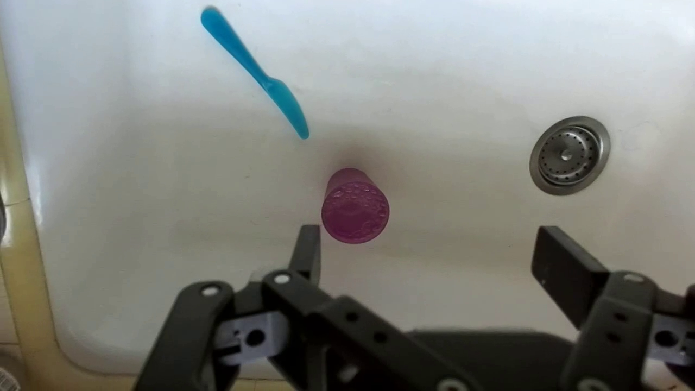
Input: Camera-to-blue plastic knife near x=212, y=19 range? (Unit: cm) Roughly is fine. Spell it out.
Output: forty-two centimetres
